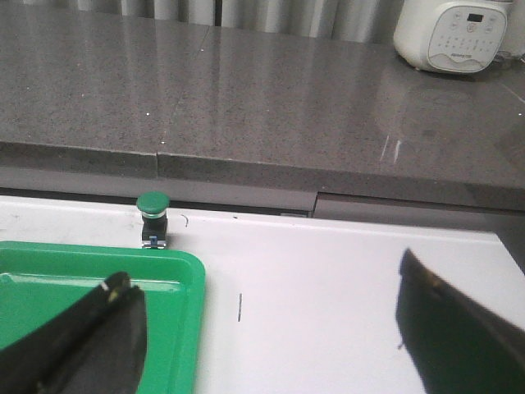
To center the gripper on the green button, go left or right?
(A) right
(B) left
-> (B) left
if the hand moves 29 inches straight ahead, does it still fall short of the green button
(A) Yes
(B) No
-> (B) No
